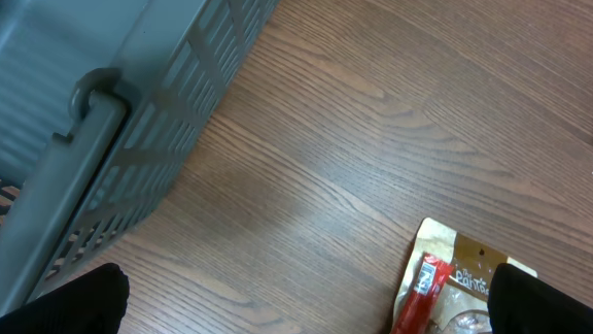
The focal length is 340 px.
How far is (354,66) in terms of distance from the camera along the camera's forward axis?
39.0cm

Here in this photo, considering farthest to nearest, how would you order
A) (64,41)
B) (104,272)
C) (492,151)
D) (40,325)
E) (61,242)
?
(492,151) → (64,41) → (61,242) → (104,272) → (40,325)

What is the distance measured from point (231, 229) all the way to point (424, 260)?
0.222 meters

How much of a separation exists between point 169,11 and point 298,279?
32.7 cm

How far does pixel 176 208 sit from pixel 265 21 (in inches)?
8.99

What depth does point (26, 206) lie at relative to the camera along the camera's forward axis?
102 mm

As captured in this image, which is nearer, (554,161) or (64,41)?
(64,41)

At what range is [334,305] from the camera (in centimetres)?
38.5

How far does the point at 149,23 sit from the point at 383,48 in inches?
12.92

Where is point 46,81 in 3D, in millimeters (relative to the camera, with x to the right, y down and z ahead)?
(-257, -88, 345)

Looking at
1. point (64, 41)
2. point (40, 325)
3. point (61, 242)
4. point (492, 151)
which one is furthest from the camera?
point (492, 151)

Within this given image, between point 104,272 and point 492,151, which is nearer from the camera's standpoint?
point 104,272

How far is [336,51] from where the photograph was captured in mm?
389

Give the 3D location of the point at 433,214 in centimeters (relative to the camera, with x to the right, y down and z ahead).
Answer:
(16.3, 5.7, 39.3)

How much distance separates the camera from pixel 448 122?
1.296ft

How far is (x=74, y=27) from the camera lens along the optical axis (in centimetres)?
34.7

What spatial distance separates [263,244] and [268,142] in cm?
11.6

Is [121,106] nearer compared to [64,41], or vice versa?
[121,106]

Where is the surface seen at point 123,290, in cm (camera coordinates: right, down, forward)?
(-5.0, 3.5, 9.6)

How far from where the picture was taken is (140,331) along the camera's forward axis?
37.5 centimetres

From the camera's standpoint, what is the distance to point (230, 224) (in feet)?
1.247

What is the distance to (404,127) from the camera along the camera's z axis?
392 millimetres

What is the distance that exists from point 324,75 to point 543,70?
27.1 centimetres
